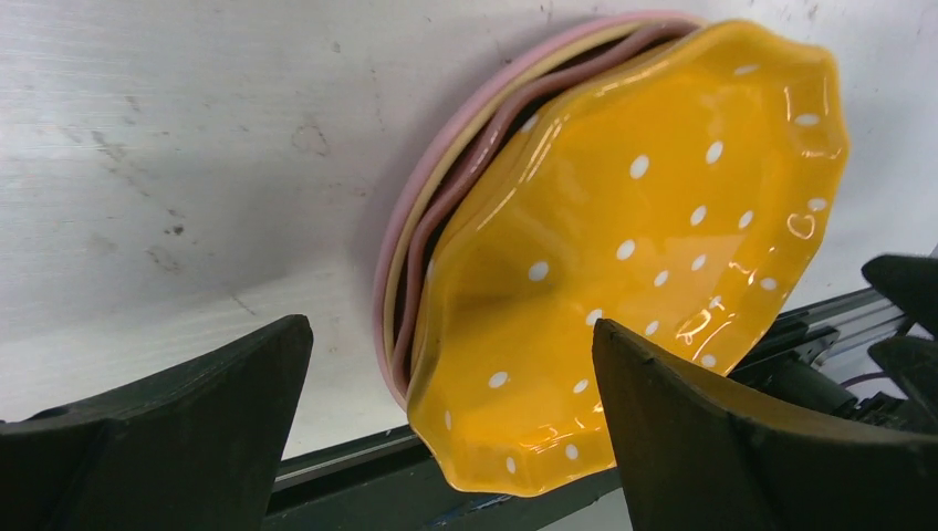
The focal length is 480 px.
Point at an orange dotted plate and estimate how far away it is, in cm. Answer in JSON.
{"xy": [639, 218], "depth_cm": 16.9}
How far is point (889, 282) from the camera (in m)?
0.228
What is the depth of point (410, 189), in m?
0.144
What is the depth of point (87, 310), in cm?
14.5
